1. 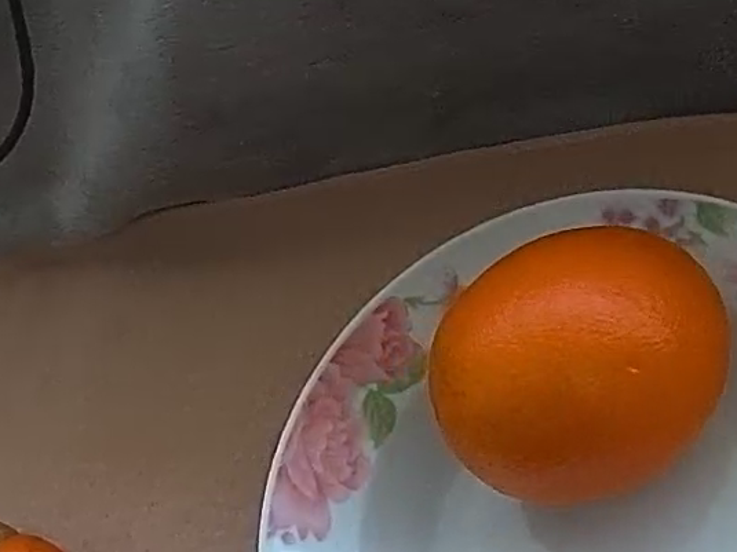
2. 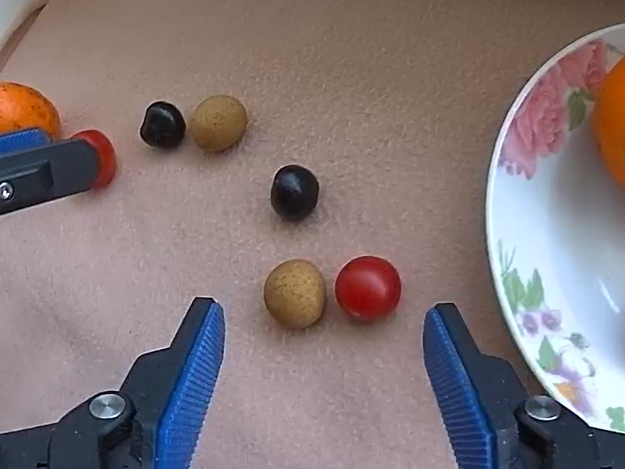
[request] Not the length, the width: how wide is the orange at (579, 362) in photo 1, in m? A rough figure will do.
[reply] about 0.07 m
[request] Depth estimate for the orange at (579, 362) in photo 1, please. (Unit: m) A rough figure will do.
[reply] about 0.18 m
